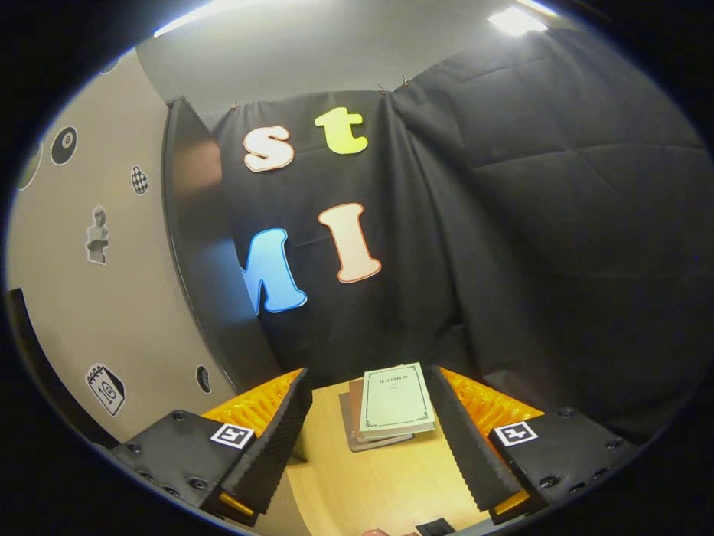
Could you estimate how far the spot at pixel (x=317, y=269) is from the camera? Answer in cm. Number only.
40.8

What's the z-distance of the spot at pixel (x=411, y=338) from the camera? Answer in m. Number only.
0.438

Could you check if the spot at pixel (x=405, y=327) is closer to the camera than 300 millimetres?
No

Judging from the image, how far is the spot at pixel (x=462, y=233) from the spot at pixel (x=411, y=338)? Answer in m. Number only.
0.237

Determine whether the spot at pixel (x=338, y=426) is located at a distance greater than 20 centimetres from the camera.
Yes

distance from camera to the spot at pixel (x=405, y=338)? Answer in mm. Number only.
441

